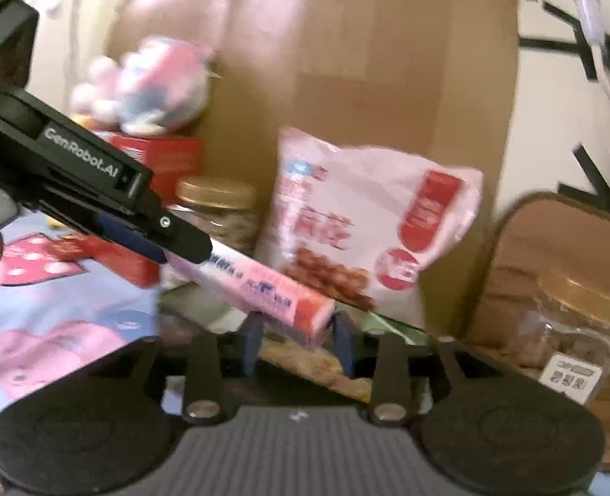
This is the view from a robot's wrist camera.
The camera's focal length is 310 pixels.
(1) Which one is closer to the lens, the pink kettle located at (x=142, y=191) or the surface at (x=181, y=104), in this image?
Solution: No pink kettle in view, so I can't say.
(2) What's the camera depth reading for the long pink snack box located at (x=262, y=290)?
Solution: Estimated at 14.6cm.
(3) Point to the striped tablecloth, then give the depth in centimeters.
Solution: I don't see any striped tablecloth in this image.
